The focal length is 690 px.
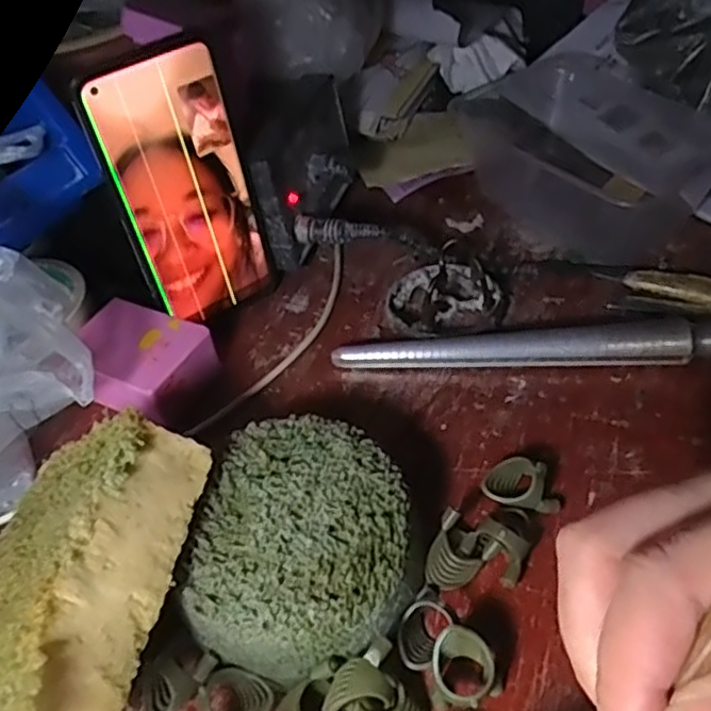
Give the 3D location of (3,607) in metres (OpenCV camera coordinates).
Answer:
(-0.123, 0.088, 0.242)

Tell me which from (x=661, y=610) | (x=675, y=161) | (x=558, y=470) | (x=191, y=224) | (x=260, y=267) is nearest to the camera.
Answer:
(x=661, y=610)

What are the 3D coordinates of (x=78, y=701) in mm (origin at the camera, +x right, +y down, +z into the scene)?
(-89, 111, 221)

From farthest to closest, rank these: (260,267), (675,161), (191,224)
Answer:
(675,161), (260,267), (191,224)

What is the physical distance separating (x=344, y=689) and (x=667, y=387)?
0.743 feet

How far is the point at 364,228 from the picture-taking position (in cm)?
42.0

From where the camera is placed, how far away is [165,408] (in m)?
0.362

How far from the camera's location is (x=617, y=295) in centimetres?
41.1

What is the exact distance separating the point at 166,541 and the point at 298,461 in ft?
0.211

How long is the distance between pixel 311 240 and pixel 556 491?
0.212 metres

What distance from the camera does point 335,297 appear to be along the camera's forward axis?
0.435 meters

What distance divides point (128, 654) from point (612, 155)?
0.445m

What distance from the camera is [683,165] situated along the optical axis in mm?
491

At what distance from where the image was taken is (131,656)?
9.32 inches

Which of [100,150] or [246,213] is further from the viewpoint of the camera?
[246,213]

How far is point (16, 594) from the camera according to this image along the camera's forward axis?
24.2 centimetres

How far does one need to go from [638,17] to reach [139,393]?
1.370 ft

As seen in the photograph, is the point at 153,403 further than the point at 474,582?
Yes

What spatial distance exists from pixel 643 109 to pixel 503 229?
141 mm

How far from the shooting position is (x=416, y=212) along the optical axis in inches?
19.31

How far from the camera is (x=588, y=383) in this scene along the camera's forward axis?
37.0 centimetres

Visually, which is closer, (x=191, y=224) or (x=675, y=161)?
(x=191, y=224)

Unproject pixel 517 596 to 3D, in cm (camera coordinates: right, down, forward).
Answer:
(6.9, 10.2, 29.3)
